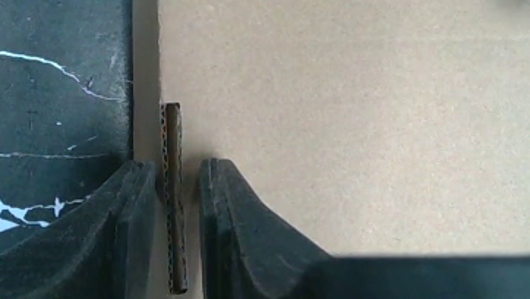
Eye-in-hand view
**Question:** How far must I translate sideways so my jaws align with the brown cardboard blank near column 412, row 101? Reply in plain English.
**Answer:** Should be 6.7 centimetres to the right.

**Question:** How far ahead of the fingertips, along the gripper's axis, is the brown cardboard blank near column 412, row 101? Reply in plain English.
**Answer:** 2.1 centimetres more.

